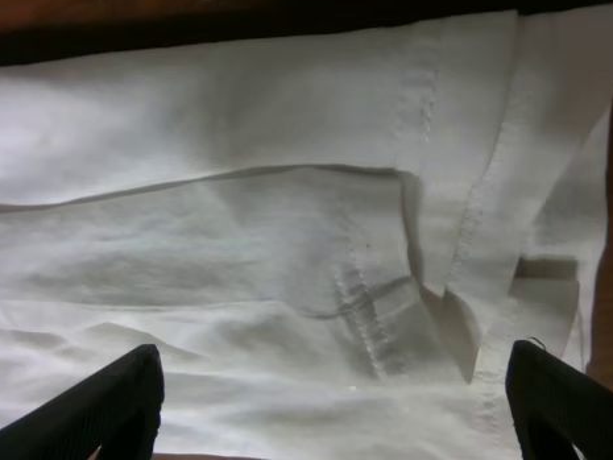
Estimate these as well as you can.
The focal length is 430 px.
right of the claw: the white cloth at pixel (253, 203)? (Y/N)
N
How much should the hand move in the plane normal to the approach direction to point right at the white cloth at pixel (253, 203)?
Left: 0.019 m; up: 0.031 m
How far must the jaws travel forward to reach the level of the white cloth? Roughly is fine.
Roughly 1 inch
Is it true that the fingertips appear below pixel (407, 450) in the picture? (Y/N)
N
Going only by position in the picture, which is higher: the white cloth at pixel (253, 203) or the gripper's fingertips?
The white cloth at pixel (253, 203)
